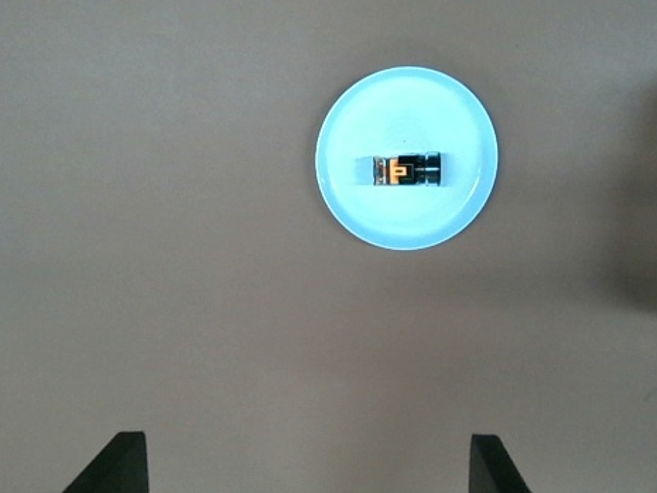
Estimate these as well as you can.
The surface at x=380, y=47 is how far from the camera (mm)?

about 555 millimeters

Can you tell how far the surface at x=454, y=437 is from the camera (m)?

about 0.645 meters

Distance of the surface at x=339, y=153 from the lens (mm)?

about 577 millimeters

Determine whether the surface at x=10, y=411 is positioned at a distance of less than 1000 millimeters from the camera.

yes

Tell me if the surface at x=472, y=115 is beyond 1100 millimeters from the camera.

no

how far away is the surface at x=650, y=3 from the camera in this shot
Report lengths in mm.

about 527 millimeters

